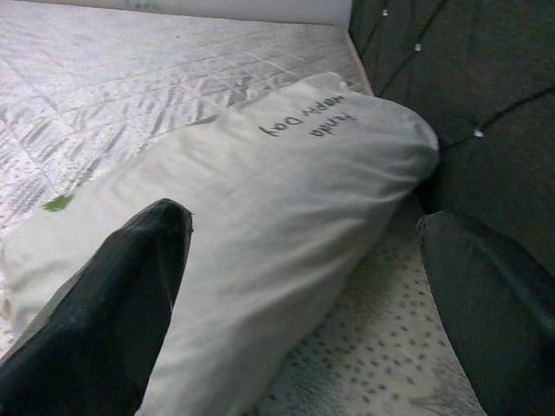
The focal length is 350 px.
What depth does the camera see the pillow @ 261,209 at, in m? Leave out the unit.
0.364
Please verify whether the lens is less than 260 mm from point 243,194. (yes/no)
no
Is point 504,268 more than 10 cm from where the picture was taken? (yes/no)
no
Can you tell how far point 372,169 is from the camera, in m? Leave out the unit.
0.456
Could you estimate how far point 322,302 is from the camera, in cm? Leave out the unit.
37.8
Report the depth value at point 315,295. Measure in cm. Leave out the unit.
36.1
